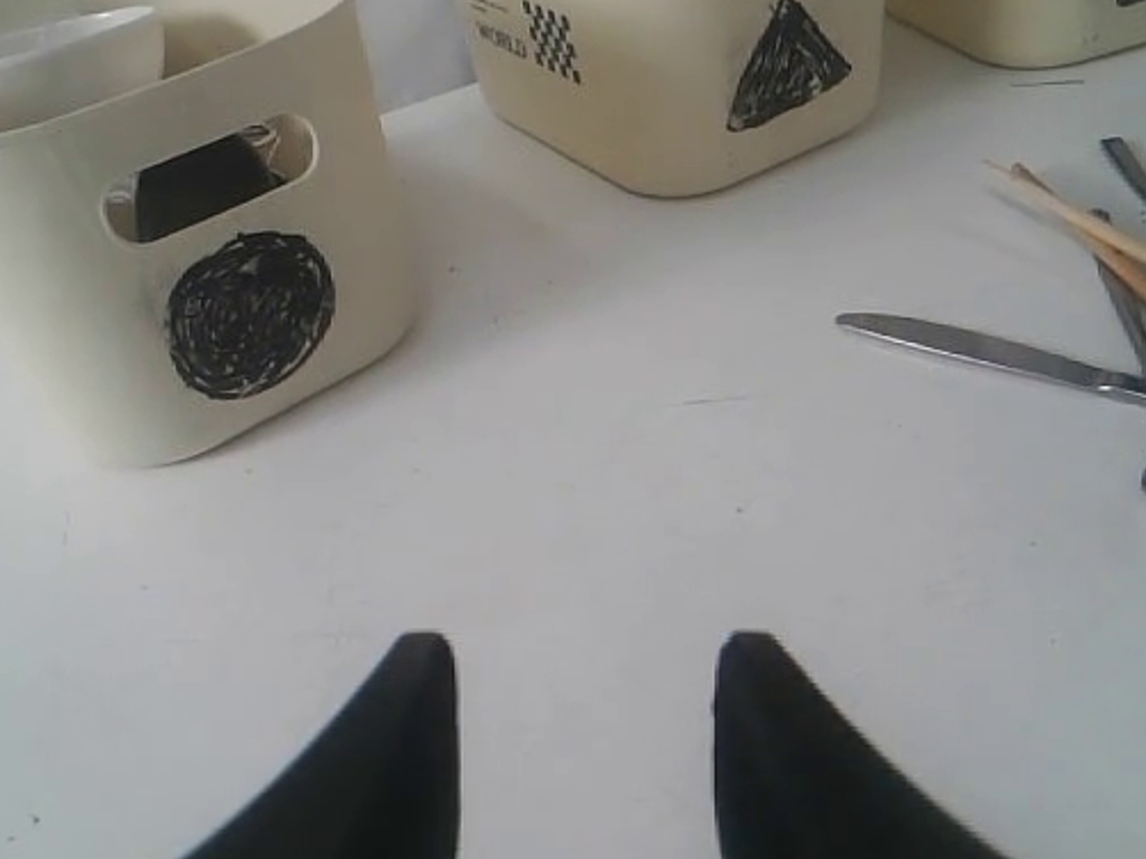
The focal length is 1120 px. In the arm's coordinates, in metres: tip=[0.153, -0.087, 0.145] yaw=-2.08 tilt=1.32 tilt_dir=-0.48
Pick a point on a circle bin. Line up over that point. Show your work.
Circle bin: at (142, 293)
Spot straight below the gripper: below the picture
Gap right in the picture ≈ -0.158 m
Gap up in the picture ≈ 0.260 m
Picture right, in the arm's axes = (cos(yaw), sin(yaw)) = (cos(-2.08), sin(-2.08)) = (-0.487, -0.873)
Picture up, in the arm's axes = (-sin(yaw), cos(yaw)) = (0.873, -0.487)
Move = gap right * picture right + gap up * picture up = -0.158 * (-0.487, -0.873) + 0.260 * (0.873, -0.487) = (0.304, 0.011) m
Goal = tip + move = (0.153, -0.087) + (0.304, 0.011) = (0.457, -0.076) m
Length of the move = sqrt(0.304^2 + 0.011^2) = 0.304 m
Lined up already (within 0.02 m)? 0.304 >= 0.02, so no
